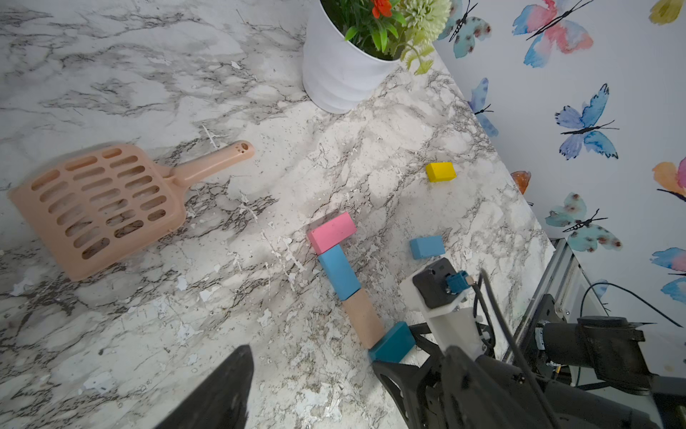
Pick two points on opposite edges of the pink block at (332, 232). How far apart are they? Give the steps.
Physical size ~ 6.3 cm
Edge pixels: (311, 244), (353, 222)
Size in pixels = sqrt((353 - 311)**2 + (244 - 222)**2) = 47 px
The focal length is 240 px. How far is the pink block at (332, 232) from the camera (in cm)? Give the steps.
Depth = focal length * physical size / size in pixels = 240 * 6.3 / 47 = 32.2 cm
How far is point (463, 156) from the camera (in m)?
0.521
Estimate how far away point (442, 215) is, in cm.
43.1
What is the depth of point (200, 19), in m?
0.323
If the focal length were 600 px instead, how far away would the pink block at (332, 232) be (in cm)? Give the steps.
Depth = focal length * physical size / size in pixels = 600 * 6.3 / 47 = 80.4 cm
